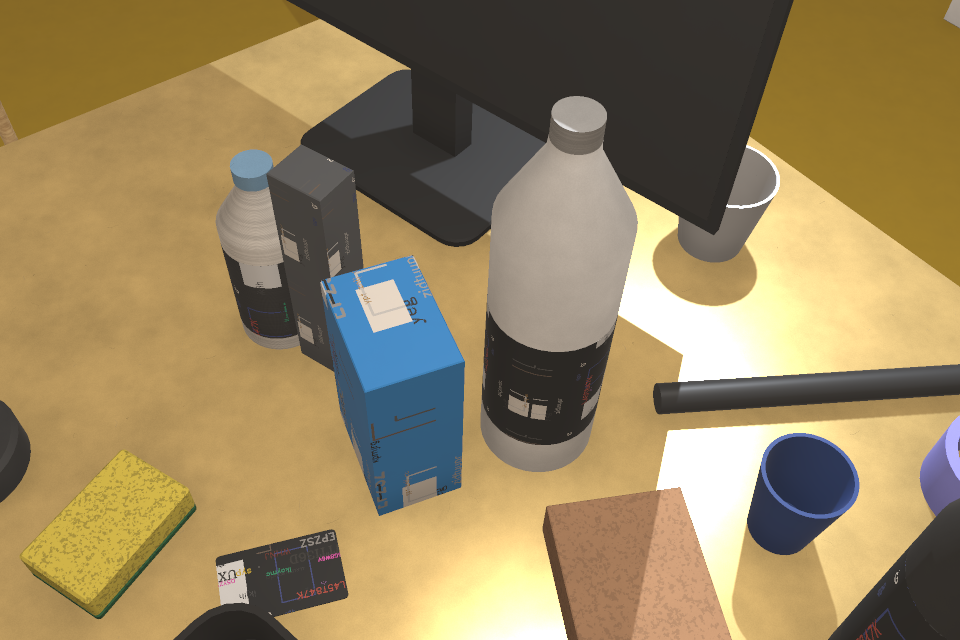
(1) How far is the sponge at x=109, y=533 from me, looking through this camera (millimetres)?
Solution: approximately 654 millimeters
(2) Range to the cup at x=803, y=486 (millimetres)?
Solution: approximately 696 millimeters
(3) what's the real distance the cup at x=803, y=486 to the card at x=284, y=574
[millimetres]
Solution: approximately 380 millimeters
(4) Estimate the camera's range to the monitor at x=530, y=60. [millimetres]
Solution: approximately 767 millimeters
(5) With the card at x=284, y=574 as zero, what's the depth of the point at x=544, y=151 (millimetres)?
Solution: approximately -138 millimeters
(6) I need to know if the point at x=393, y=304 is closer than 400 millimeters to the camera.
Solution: no
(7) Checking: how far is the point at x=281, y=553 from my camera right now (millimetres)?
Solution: approximately 680 millimeters
